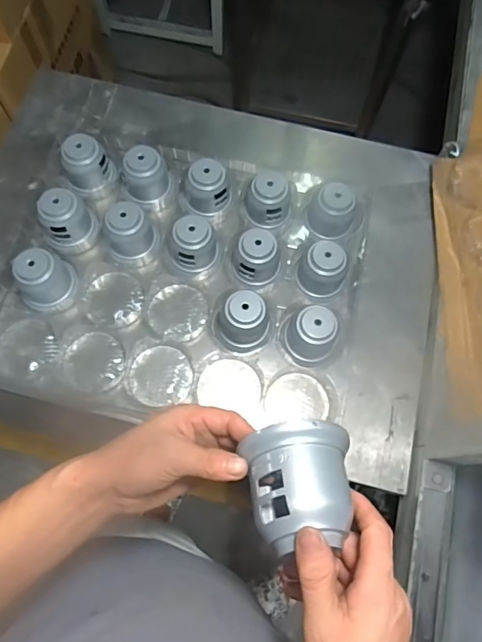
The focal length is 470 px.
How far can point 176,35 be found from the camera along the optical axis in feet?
6.645

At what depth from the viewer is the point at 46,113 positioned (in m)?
0.893

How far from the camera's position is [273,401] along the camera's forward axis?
2.353 feet

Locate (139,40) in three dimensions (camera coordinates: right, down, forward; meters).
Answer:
(-0.451, -1.244, 2.064)

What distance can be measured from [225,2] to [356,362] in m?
1.724

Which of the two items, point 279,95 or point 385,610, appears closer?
point 385,610

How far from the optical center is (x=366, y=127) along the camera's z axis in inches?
67.82

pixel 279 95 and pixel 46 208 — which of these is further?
pixel 279 95

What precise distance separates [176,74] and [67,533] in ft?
7.443

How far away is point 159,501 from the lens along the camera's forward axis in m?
0.381

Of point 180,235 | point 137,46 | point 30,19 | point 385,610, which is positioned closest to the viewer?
point 385,610

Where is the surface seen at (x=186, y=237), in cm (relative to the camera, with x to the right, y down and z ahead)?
(-8.4, -12.8, 71.4)

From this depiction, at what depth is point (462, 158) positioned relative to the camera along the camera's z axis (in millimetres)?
816

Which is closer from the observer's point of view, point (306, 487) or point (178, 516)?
point (306, 487)

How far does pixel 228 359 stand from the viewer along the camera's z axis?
2.399 ft

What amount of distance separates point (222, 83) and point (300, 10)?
1.792ft

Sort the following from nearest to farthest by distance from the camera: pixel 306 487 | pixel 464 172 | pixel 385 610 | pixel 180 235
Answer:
1. pixel 385 610
2. pixel 306 487
3. pixel 180 235
4. pixel 464 172

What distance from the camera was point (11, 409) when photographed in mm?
1665

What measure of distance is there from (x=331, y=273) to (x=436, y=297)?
7.43 inches

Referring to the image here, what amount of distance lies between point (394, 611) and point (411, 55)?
8.351 feet

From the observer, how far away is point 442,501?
2.120ft

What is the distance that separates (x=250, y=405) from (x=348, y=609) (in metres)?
0.429

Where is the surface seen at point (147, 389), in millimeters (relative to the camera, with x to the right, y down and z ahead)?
(-143, 105, 714)
